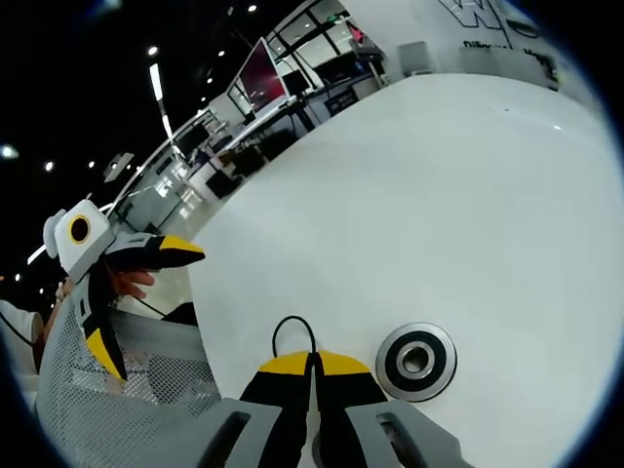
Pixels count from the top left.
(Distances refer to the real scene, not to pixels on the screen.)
From the spot at <173, 387> to the spot at <323, 163> it is 37.1 centimeters.
Measured from the camera, the spot at <349, 308> is 13.9 centimeters away.
Seen from the camera, the spot at <323, 163> lies at a depth of 31.8 centimeters.
Of the spot at <193, 120> and the spot at <408, 274>, the one farther from the camera is the spot at <193, 120>.
The camera sees the spot at <363, 371> at a depth of 7.9 centimeters.
The estimated depth of the spot at <400, 109> from the camera is 34.8 centimeters.
The segment joining the spot at <193, 120> and the spot at <408, 274> has a length of 598.0 centimeters.
The distance from the camera to the spot at <173, 387> is 13.8 centimeters.
